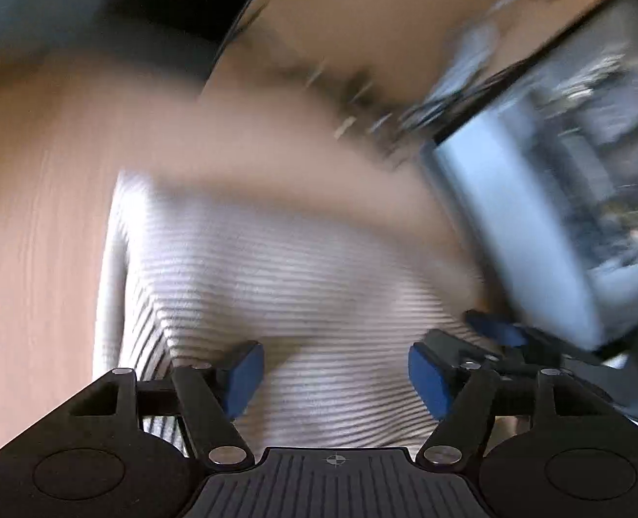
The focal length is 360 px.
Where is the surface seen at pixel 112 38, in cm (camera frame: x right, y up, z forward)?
(-8.4, 8.8, 11.1)

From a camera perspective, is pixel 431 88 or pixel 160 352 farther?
pixel 431 88

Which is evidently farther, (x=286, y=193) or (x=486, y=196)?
(x=486, y=196)

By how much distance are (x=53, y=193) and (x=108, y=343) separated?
95 millimetres

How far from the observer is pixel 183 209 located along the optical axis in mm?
167

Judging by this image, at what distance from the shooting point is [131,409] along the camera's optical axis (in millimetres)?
73

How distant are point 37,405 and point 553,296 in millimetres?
431

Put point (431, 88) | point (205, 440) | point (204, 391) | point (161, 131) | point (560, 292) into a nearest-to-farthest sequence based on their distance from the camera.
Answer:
point (205, 440)
point (204, 391)
point (161, 131)
point (560, 292)
point (431, 88)

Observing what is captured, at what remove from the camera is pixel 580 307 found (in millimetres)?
306

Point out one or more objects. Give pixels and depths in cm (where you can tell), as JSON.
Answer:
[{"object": "desk", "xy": [25, 242], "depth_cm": 14.5}, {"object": "striped shirt", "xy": [295, 280]}]

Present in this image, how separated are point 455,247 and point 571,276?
145 mm

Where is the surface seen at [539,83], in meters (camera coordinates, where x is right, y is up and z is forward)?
(0.260, 0.211, 0.345)

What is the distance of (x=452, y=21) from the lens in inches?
13.95

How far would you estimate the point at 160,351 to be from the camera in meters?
0.135

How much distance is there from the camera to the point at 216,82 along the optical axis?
11.75 inches

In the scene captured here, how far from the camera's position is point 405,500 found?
1.89 inches

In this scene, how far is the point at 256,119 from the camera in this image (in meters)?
0.307

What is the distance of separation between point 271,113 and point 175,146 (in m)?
0.118
